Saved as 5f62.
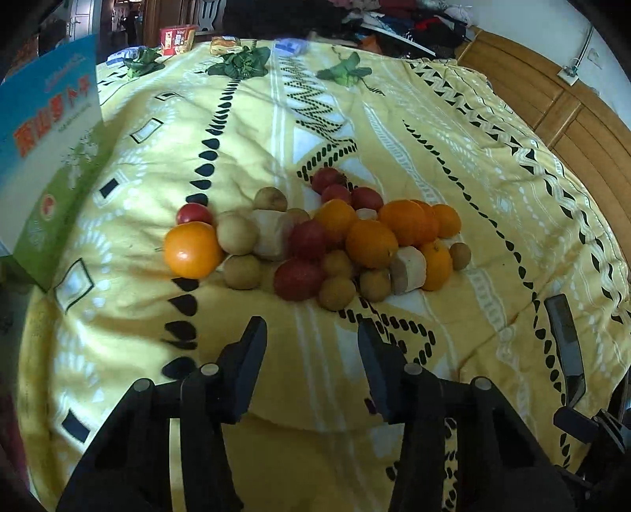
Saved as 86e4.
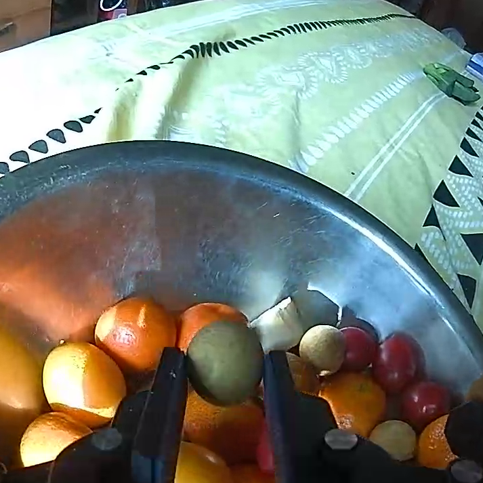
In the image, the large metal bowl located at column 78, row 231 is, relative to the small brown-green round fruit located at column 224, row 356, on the left.
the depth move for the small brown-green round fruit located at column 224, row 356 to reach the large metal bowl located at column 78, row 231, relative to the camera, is farther
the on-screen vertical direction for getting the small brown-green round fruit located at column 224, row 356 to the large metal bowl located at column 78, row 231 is up
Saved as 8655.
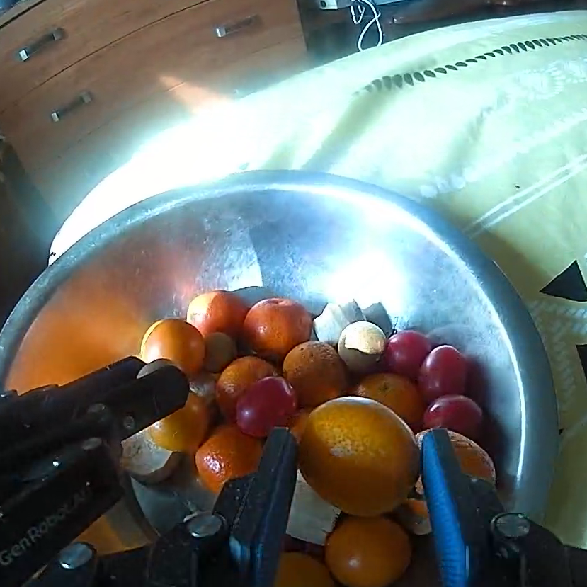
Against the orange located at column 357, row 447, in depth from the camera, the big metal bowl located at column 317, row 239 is farther.
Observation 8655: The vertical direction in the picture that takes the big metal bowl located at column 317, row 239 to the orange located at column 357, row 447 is down.
